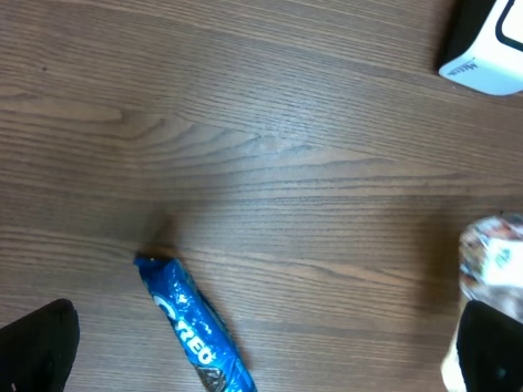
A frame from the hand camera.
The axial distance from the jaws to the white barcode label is 0.179 metres.
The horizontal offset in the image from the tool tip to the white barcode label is 0.223 metres right.
